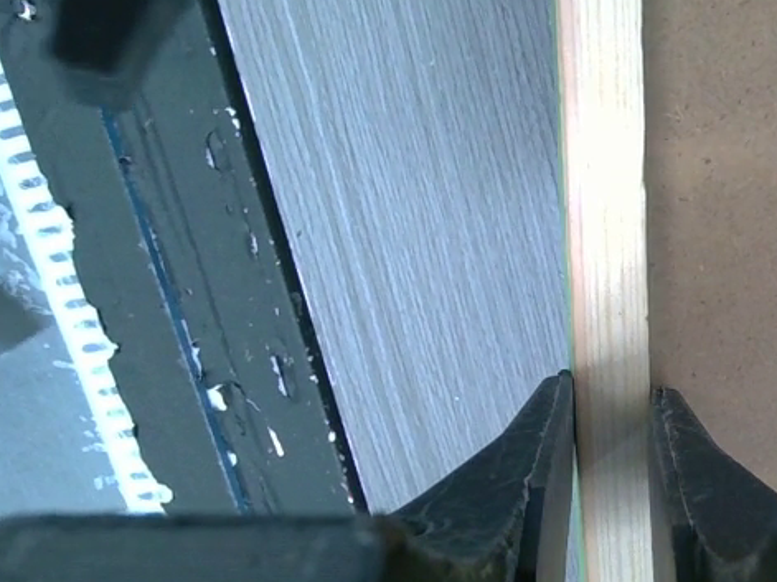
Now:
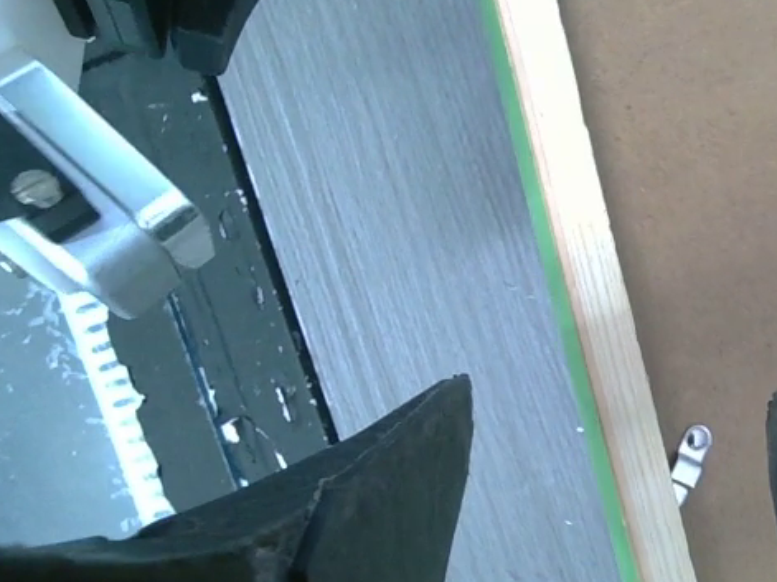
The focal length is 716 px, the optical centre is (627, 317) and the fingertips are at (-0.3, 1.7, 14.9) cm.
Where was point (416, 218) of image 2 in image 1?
[452, 172]
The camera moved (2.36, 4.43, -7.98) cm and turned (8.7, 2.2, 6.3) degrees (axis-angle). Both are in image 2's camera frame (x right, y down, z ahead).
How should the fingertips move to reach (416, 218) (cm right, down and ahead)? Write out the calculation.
Match in image 1: (452, 172)
Lens distortion: small
Without the rotation = (452, 172) rotated by (-8.7, -2.2, -6.3) degrees = (417, 303)
Shift in y = 303 - 218 = 85 px
Pixels from centre = 303 - 317 = -14 px
Depth = (focal length × move down - pixels from centre × move ahead) / shift = (716 × 4.43 - (-14) × (-7.98)) / 85 = (3171.88 - 111.72) / 85 = 3060.16 / 85 = 36.0 cm
Right of the camera = (x - centre x) × depth / focal length = (416 - 627) × 36.0 / 716 = -10.6 cm
Down from the camera = (y - centre y) × depth / focal length = (218 - 317) × 36.0 / 716 = -5.0 cm
From the fingertips = (right, down, depth) - fingertips = (-10.6, -5.0, 36.0) - (-0.3, 1.7, 14.9) = (-10.3, -6.7, 21.1) cm
Would closing now pinch that exact spot? no
